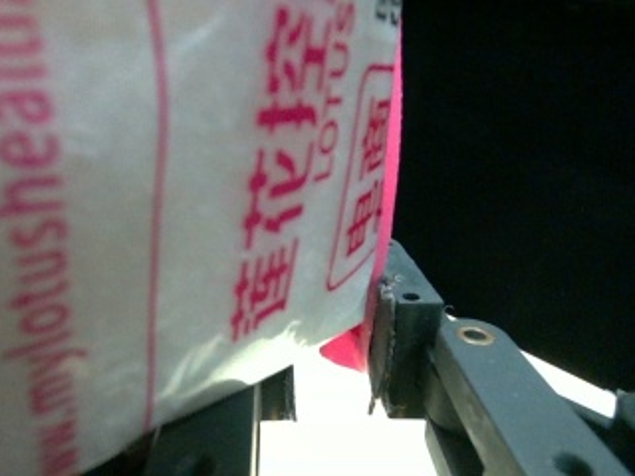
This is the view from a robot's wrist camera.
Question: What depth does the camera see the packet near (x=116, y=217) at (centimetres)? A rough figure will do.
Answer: 5 cm

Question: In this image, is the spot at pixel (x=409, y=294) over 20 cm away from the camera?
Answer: no

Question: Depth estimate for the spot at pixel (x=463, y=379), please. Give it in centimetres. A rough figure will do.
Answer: 7 cm

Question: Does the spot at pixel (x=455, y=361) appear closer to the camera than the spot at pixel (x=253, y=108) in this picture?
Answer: no

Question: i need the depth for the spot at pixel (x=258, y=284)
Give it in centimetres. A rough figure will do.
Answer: 6 cm

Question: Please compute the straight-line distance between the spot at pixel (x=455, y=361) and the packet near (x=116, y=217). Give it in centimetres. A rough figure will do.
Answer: 6 cm

